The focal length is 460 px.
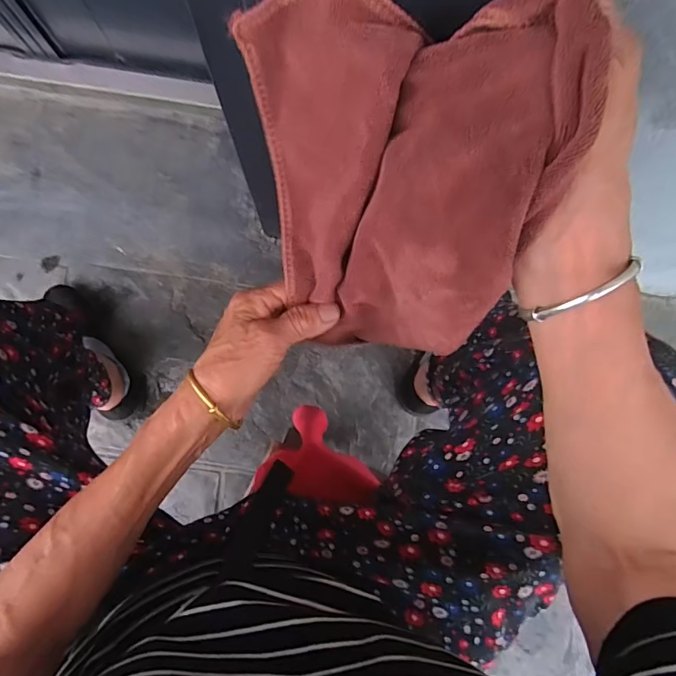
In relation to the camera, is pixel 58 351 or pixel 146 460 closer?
pixel 146 460

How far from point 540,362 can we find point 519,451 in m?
0.08

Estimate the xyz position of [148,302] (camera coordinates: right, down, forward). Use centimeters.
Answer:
(-31.7, -5.7, 75.1)

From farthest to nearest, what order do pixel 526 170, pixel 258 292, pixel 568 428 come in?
pixel 258 292, pixel 568 428, pixel 526 170

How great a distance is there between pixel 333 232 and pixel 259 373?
0.10m

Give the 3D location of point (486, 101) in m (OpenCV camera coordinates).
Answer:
(0.065, -0.104, 0.221)

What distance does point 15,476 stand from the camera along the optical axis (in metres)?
0.32

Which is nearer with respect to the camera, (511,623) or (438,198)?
(438,198)

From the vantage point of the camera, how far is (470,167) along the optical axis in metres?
0.23

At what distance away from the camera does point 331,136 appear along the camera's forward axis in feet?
0.88

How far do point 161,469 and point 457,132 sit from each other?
26.0cm

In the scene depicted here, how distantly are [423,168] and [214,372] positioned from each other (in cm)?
17.1

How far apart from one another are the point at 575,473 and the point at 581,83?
0.647 ft

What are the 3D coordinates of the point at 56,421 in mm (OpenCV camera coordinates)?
(-238, 71, 367)

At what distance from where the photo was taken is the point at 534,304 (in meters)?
0.26

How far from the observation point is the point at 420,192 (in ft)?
0.81

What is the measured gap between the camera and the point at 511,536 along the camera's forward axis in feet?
1.07

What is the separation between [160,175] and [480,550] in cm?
69.7

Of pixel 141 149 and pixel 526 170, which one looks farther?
pixel 141 149

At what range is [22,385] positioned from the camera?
34.9cm

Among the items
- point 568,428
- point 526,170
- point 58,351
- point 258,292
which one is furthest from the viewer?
point 58,351

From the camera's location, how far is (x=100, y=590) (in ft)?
0.90

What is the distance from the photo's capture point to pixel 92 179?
28.80 inches
